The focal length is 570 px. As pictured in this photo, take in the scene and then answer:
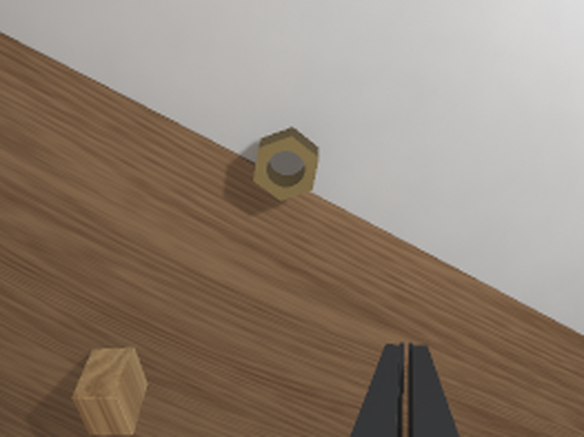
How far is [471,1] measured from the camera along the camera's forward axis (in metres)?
0.22

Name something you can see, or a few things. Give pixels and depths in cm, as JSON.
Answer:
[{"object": "nut", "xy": [294, 180], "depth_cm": 24.8}, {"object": "block", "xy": [109, 391], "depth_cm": 27.0}]

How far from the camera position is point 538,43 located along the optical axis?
227 mm

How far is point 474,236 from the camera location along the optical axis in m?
0.27

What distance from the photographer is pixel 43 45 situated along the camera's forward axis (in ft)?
0.77

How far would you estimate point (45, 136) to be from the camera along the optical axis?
251 millimetres

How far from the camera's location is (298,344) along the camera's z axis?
29.8cm
